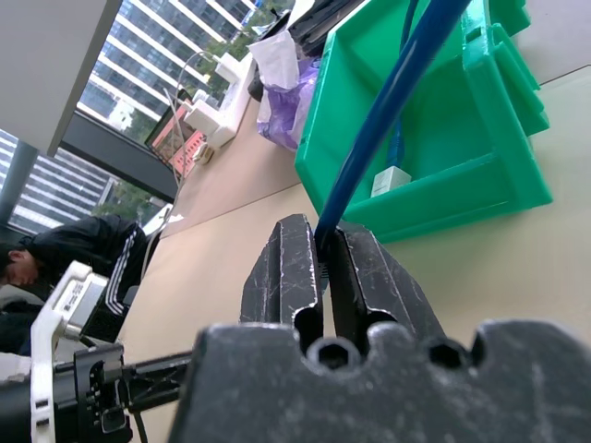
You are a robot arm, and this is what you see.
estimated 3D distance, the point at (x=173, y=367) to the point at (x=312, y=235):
18.5 cm
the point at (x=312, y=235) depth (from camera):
8.4 cm
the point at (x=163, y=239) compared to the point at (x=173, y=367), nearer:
The point at (x=173, y=367)
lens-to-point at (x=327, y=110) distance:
24.7 cm
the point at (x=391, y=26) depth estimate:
26.8 cm
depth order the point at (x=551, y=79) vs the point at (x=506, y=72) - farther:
The point at (x=551, y=79)
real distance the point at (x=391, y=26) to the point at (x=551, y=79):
11.6 cm
